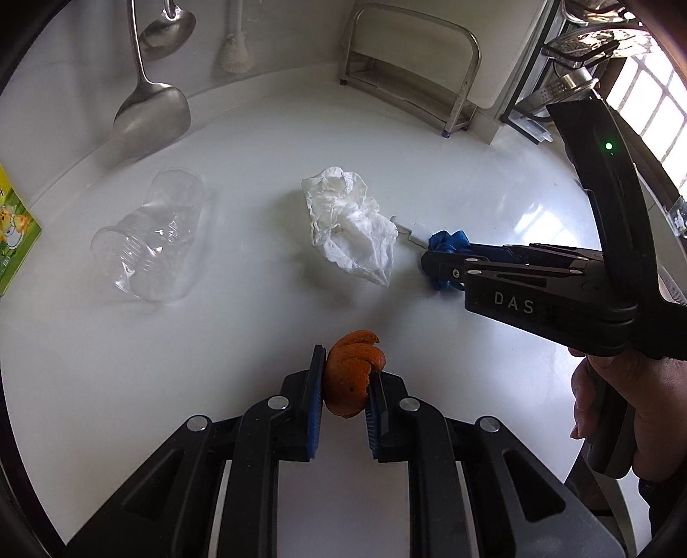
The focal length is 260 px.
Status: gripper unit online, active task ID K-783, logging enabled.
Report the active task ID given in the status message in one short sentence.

The active task ID is K-783.

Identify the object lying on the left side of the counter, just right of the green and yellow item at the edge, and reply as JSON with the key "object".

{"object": "clear plastic cup"}

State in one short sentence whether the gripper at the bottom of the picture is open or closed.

The gripper is partly closed, with its jaws pinched around an object.

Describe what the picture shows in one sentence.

A gripper holds a piece of orange peel over a white counter with a clear plastic cup and a crumpled white tissue on it, while a hand at the right holds a second black gripper marked DAS and metal utensils hang at the back.

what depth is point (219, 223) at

193 mm

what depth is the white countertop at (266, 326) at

161 mm

